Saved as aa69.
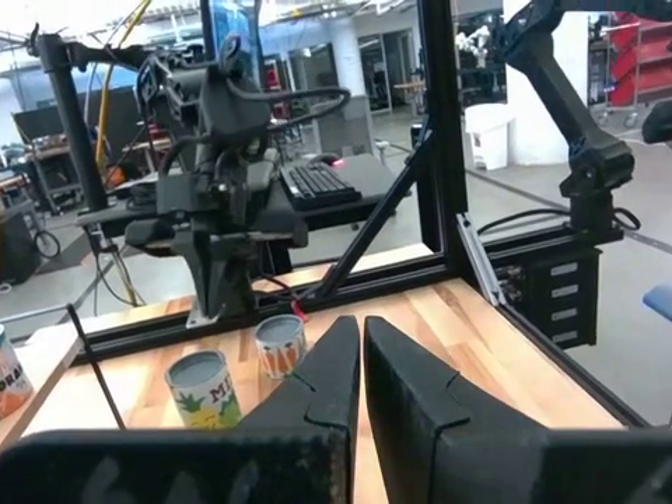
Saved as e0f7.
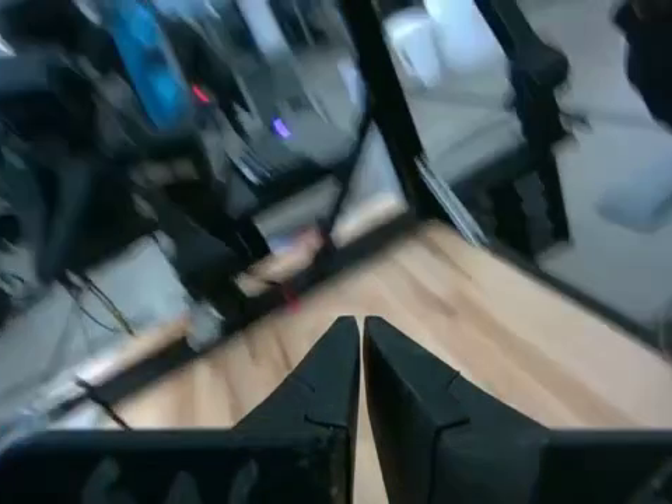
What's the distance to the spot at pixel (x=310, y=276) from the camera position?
0.727 m
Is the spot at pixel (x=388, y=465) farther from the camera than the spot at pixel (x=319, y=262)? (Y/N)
N
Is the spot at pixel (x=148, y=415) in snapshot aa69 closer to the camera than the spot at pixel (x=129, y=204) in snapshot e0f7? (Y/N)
N
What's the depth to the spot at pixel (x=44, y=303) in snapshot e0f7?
3.975 m
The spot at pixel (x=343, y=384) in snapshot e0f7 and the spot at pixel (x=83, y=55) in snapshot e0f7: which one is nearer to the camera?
the spot at pixel (x=343, y=384) in snapshot e0f7
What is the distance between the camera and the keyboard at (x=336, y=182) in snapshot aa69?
1.146 m
